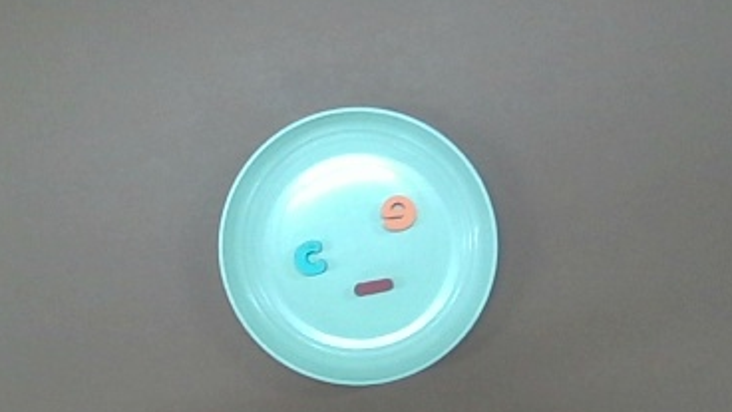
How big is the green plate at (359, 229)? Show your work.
Real span ~ 19.7 cm
Edges: (358, 108), (358, 385)
Span in pixels = 385 - 108 = 277 px
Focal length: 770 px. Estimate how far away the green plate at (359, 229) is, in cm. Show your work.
Depth = focal length * real span / span in pixels = 770 * 19.7 / 277 = 54.8 cm
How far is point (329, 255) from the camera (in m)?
0.567
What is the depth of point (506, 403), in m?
0.576
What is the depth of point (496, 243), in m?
0.540
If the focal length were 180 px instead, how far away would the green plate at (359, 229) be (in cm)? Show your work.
Depth = focal length * real span / span in pixels = 180 * 19.7 / 277 = 12.8 cm
